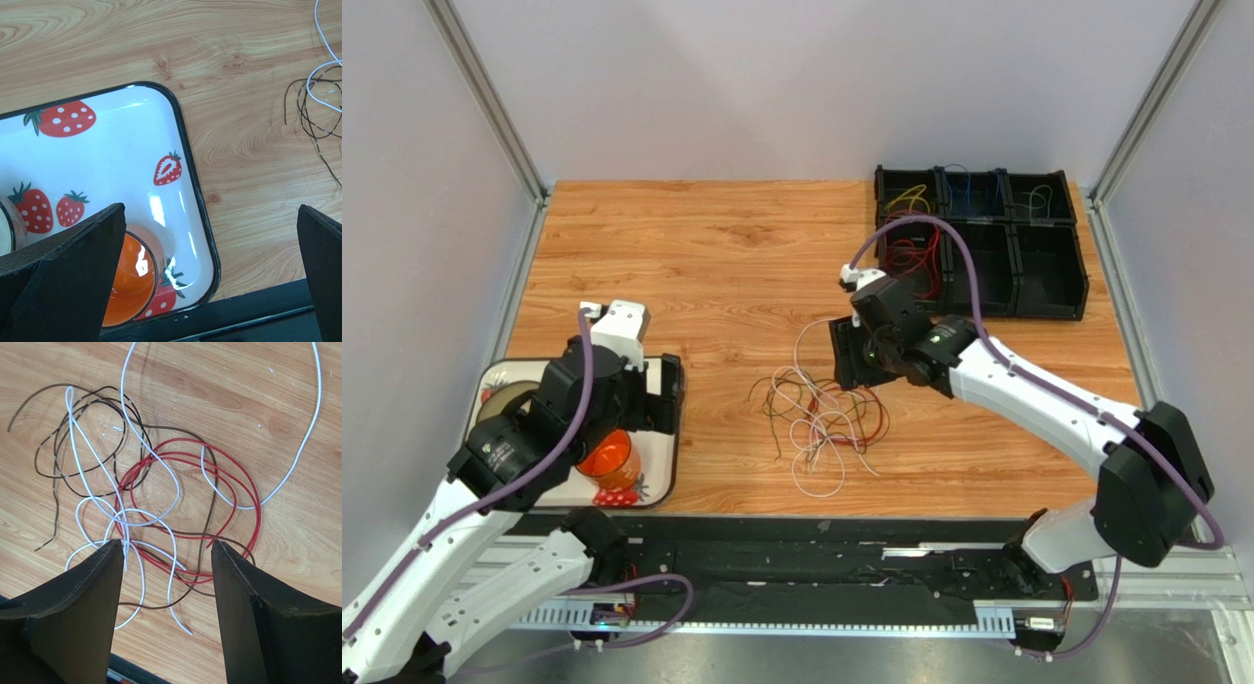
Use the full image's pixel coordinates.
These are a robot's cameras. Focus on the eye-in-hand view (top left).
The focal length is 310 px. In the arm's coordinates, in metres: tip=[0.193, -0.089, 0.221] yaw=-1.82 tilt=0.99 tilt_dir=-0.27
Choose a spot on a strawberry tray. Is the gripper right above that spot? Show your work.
Strawberry tray: pixel (186, 153)
Spot straight below the gripper: (207, 211)
Gap right in the picture: about -0.025 m
Gap up in the picture: about 0.066 m
Picture right, in the arm's axes = (cos(yaw), sin(yaw)) = (cos(-1.82), sin(-1.82)) = (-0.247, -0.969)
Picture up, in the arm's axes = (-sin(yaw), cos(yaw)) = (0.969, -0.247)
Move = gap right * picture right + gap up * picture up = -0.025 * (-0.247, -0.969) + 0.066 * (0.969, -0.247) = (0.070, 0.008) m
Target = tip + move = (0.193, -0.089) + (0.070, 0.008) = (0.263, -0.081) m
Distance to move = sqrt(0.070^2 + 0.008^2) = 0.070 m
Lined up (within 0.02 m)? 0.070 >= 0.02, so no
